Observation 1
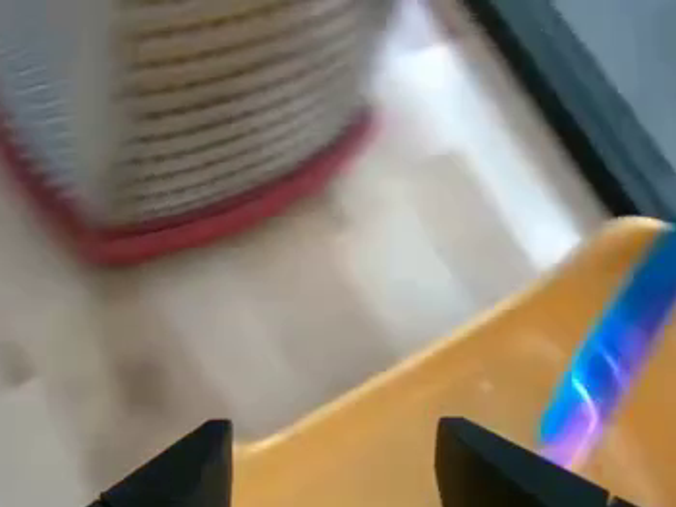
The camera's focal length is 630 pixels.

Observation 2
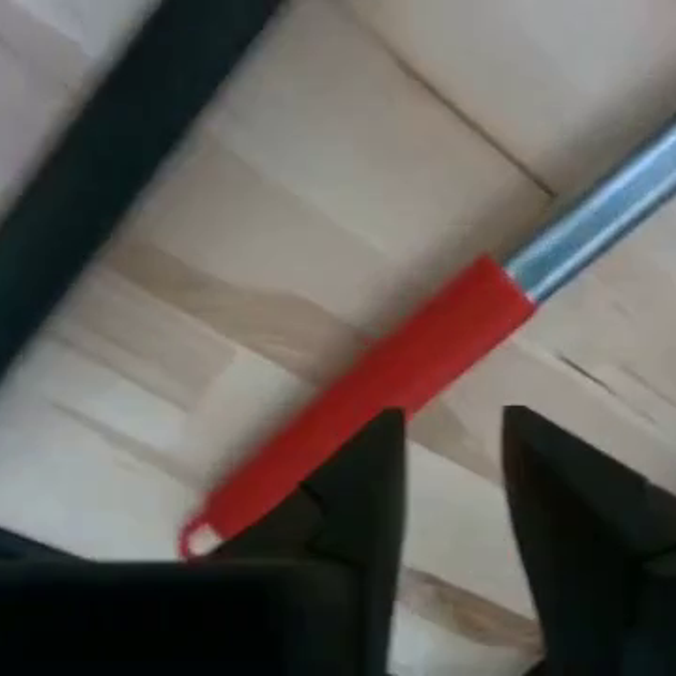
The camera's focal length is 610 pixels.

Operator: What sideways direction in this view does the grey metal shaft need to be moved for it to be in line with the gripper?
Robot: left
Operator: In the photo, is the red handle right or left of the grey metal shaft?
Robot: left
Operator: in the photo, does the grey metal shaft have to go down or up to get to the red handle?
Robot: down
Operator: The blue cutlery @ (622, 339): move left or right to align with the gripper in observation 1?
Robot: left
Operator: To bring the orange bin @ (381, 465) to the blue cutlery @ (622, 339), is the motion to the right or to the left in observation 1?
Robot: right
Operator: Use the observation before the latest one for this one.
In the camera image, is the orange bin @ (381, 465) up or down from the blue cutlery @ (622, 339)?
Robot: down
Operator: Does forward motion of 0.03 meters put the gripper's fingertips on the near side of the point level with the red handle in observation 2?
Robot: yes
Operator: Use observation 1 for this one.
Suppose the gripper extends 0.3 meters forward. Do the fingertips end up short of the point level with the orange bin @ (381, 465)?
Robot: no
